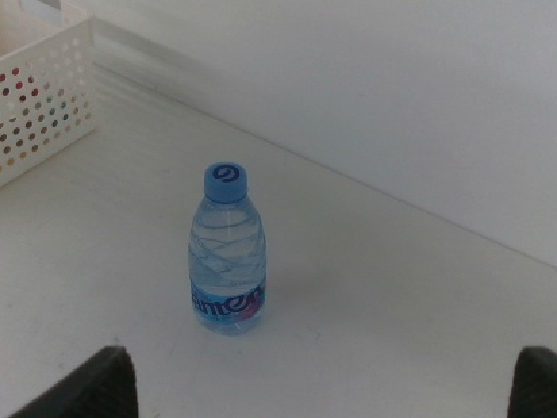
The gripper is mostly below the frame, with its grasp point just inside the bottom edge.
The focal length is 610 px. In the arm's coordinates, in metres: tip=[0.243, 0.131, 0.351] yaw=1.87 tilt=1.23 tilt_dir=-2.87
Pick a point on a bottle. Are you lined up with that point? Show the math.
Bottle: at (226, 250)
Going straight down, the gripper lands: below the picture
Gap right in the picture ≈ -0.041 m
Gap up in the picture ≈ 0.281 m
Picture right, in the arm's axes = (cos(yaw), sin(yaw)) = (cos(1.87), sin(1.87)) = (-0.295, 0.956)
Picture up, in the arm's axes = (-sin(yaw), cos(yaw)) = (-0.956, -0.295)
Move = gap right · picture right + gap up · picture up = -0.041 · (-0.295, 0.956) + 0.281 · (-0.956, -0.295) = (-0.257, -0.122) m
New position = tip + move = (0.243, 0.131) + (-0.257, -0.122) = (-0.014, 0.009) m
Length of the move = √((-0.257)² + (-0.122)²) = 0.284 m
Lined up (within 0.02 m)? 0.284 ≥ 0.02, so no
